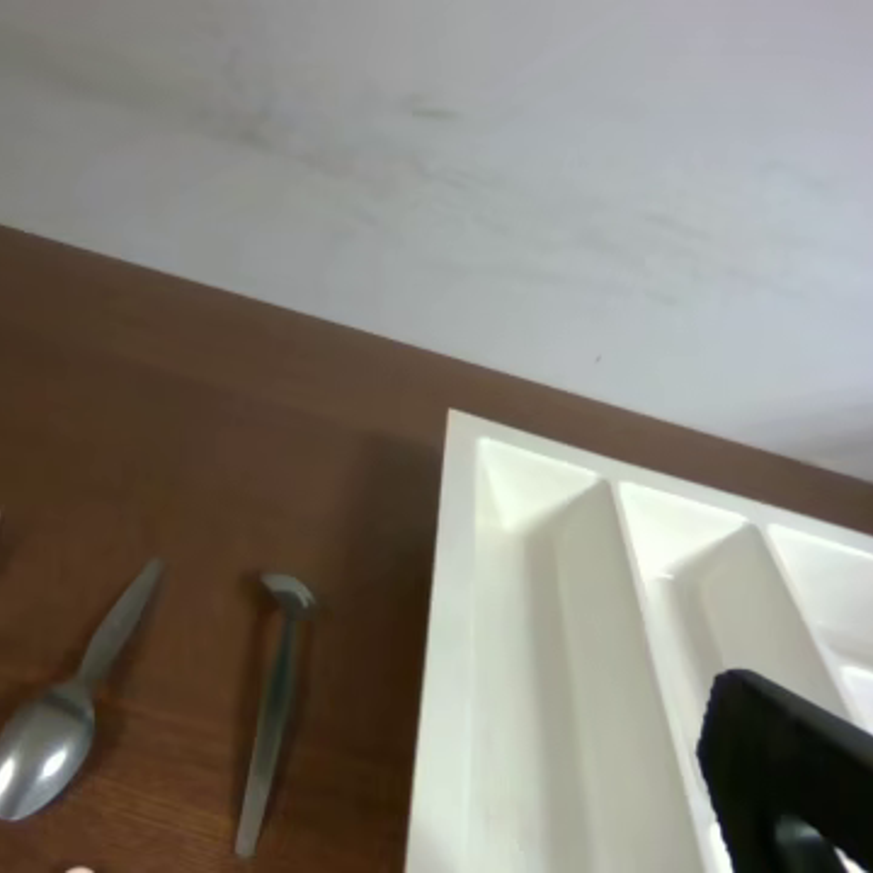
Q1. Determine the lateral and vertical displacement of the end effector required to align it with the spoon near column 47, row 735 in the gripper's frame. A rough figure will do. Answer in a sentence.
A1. I'd say 9 cm to the left and 13 cm down.

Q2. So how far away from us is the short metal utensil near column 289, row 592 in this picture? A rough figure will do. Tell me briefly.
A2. Roughly 35 cm from the viewpoint.

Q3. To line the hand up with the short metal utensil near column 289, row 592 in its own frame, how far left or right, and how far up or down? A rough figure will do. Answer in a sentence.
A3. In the gripper's own frame, pointing the fingers straight at the short metal utensil near column 289, row 592 calls for a shift of 2 cm to the left and 15 cm down.

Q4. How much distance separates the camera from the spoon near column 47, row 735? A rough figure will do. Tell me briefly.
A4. Estimated at 26 cm.

